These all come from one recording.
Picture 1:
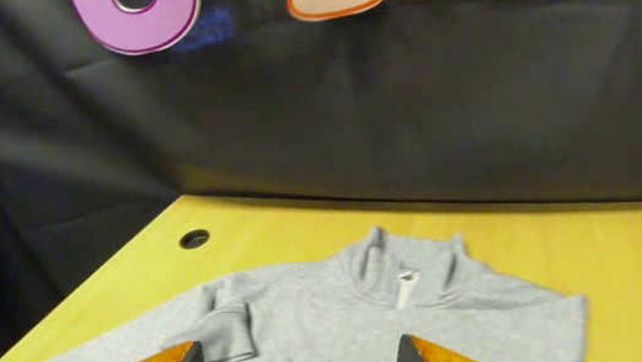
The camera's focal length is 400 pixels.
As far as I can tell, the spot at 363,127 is 53.2 centimeters from the camera.
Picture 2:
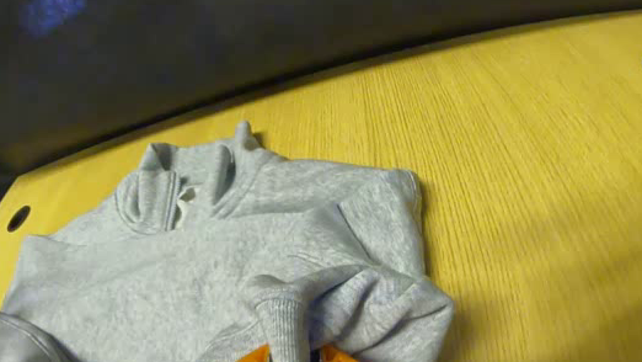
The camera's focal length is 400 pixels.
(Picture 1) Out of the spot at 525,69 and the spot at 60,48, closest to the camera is the spot at 525,69.
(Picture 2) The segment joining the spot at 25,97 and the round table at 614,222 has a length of 63.8 centimeters.
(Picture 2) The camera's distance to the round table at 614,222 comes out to 20.3 centimeters.
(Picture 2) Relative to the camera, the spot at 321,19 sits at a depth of 38.4 centimeters.
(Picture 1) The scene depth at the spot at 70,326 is 44.8 centimeters.
